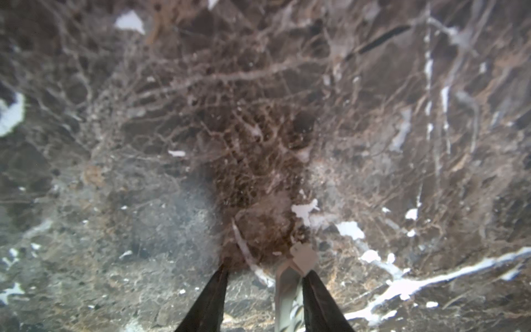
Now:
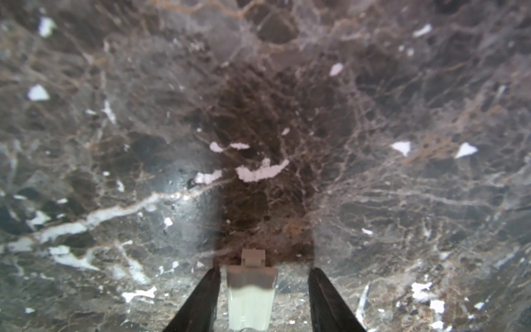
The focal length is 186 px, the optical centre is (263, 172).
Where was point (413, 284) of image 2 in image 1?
[292, 207]
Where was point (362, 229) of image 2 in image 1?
[169, 152]
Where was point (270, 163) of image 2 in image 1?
[6, 105]
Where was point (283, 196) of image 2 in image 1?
[50, 140]
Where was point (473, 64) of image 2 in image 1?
out of view
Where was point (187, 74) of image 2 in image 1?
out of view
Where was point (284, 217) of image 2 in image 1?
[72, 165]
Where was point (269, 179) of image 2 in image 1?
[21, 124]
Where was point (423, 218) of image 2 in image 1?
[235, 111]
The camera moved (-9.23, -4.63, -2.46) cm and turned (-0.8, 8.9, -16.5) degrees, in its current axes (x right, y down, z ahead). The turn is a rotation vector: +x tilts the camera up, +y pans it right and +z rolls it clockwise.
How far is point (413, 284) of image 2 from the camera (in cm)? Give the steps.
Same point in image 1: (292, 207)
Lens distortion: small, but non-square pixels can throw off triangulation
Depth ≈ 10.8 cm
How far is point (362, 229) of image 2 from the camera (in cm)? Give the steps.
Same point in image 1: (169, 152)
Lens distortion: small
Corrected for the turn = (169, 152) rotated by (0.8, -8.9, 16.5) degrees = (141, 115)
Parallax in x = 141 - 362 = -221 px
Pixels from centre = 141 - 263 = -122 px
Depth = (focal length × move right - pixels from centre × move ahead) / parallax = (186 × (-9.23) - (-122) × (-2.46)) / (-221) = (-1716.78 - 300.12) / (-221) = -2016.9 / (-221) = 9.1 cm
